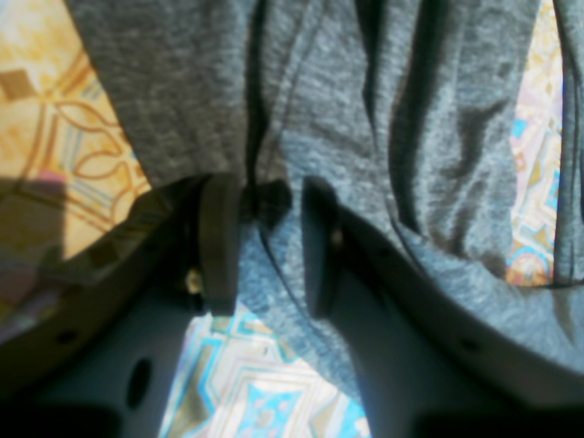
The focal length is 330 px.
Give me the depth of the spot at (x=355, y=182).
131 mm
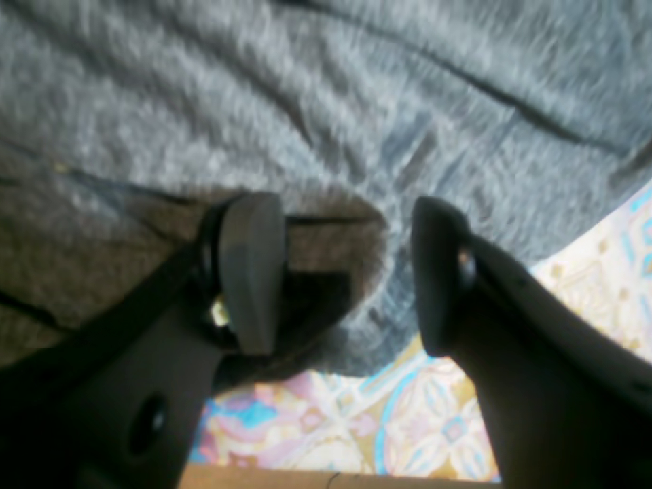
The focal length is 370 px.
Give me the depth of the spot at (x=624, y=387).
48 mm
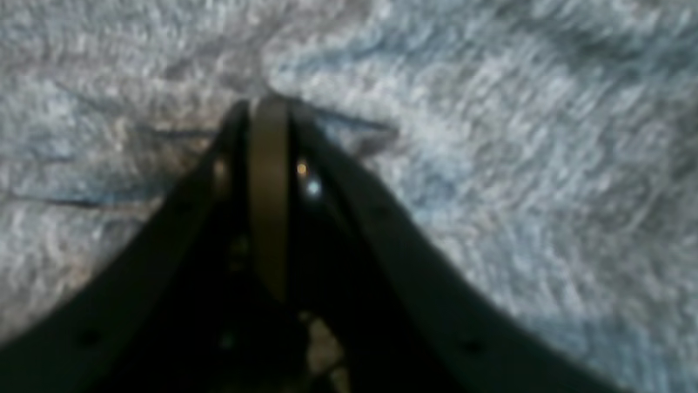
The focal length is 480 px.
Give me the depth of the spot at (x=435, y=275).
70 mm
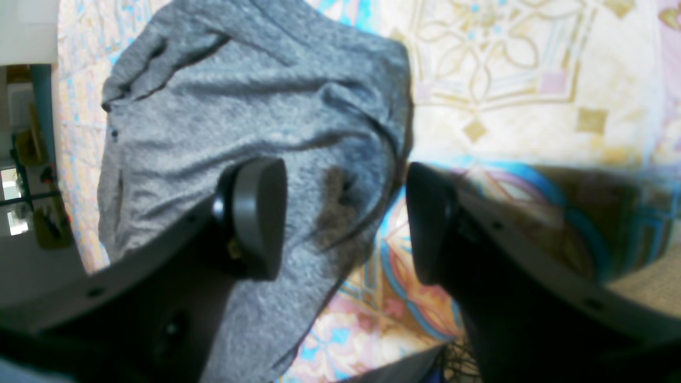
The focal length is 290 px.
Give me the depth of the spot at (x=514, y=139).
103 mm
